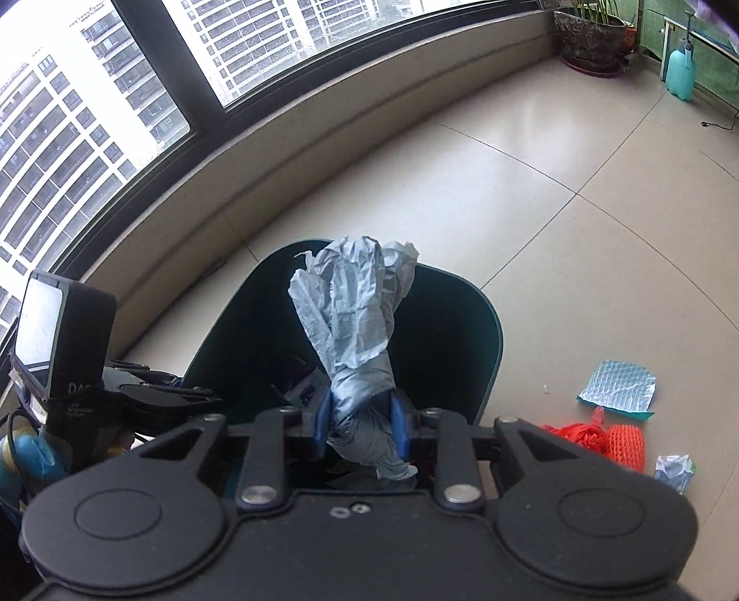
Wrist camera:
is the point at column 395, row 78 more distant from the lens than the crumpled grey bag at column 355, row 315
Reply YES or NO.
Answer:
YES
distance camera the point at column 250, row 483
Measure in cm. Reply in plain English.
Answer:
From where the picture was taken, the point at column 250, row 483 is about 6 cm away.
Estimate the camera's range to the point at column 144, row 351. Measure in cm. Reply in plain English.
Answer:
The point at column 144, row 351 appears at a camera distance of 68 cm.
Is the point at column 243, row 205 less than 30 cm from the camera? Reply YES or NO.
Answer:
NO
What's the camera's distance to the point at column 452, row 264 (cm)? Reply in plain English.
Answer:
The point at column 452, row 264 is at a depth of 57 cm.
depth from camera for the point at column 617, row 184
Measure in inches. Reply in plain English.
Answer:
The camera is separated from the point at column 617, row 184 by 22 in.
